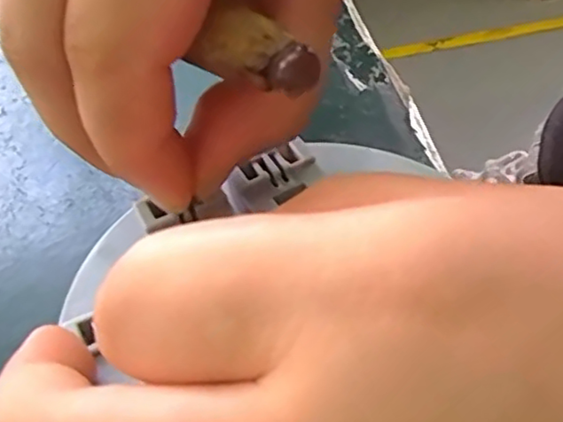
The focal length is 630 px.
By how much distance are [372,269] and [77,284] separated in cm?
9.3

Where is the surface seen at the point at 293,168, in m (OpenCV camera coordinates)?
(0.003, -0.010, 0.152)

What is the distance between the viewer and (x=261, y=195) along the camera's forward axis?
5.87 inches

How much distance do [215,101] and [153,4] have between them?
0.098 ft

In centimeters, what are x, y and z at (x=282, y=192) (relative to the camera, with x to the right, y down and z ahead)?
(0.0, -0.4, 15.0)

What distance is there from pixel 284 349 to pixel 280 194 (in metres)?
0.080

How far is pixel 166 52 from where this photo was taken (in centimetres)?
11.0

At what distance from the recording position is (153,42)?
0.354ft

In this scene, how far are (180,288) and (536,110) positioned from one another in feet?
1.400

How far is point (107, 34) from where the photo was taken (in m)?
0.106

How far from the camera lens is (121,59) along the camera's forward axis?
10.8 cm

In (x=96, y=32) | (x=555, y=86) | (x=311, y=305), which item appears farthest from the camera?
(x=555, y=86)

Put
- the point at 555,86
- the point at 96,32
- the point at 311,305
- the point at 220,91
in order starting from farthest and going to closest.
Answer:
the point at 555,86 → the point at 220,91 → the point at 96,32 → the point at 311,305

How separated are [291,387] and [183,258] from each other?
0.022 m

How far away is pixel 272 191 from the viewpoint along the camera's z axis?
0.491 feet

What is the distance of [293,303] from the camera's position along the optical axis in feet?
0.239

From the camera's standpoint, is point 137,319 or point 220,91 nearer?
point 137,319

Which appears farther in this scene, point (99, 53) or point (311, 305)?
point (99, 53)

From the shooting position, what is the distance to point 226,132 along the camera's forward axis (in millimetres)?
134

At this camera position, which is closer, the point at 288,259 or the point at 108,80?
the point at 288,259

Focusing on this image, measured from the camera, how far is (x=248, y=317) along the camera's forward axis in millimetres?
75

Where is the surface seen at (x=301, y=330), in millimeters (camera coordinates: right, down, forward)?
(2, 14, 72)
